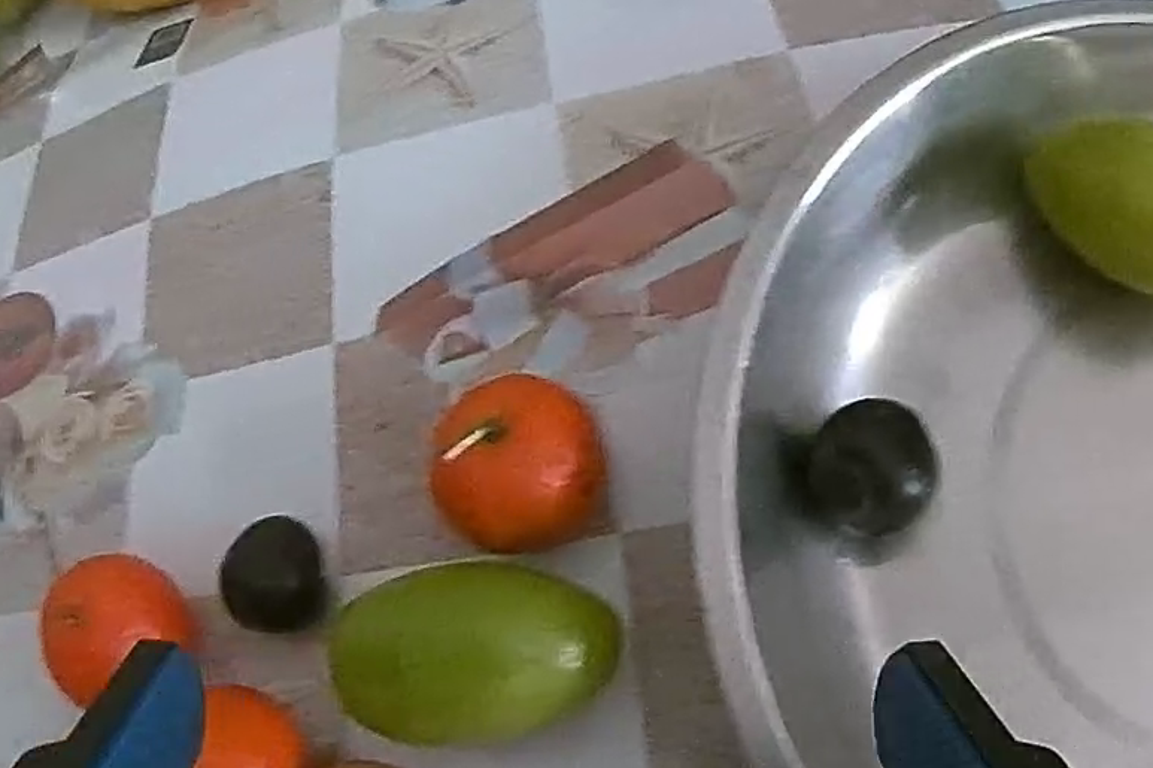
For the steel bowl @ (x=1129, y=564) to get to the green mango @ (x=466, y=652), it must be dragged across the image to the left.
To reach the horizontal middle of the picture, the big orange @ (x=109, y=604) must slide right.
